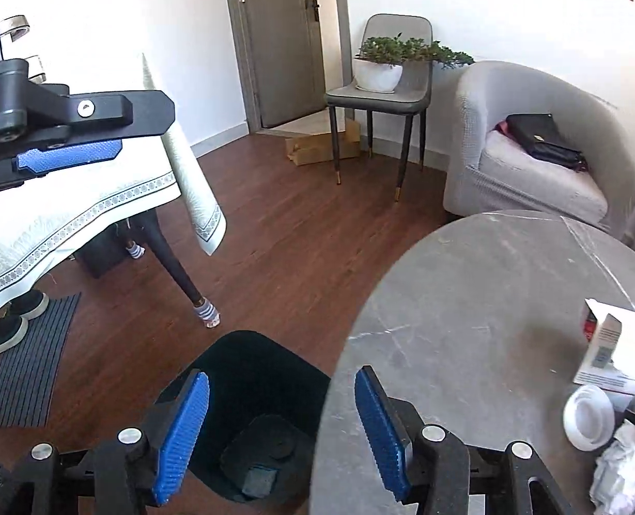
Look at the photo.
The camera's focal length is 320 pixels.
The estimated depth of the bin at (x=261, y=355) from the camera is 0.503 metres.
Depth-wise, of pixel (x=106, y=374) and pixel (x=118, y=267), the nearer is pixel (x=106, y=374).
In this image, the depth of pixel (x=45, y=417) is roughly 0.564 metres.
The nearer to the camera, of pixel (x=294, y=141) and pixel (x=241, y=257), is pixel (x=241, y=257).
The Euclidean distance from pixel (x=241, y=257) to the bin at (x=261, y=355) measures 0.622 metres.
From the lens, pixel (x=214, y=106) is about 1.901 metres away.
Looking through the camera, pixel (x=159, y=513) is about 0.433 metres away.
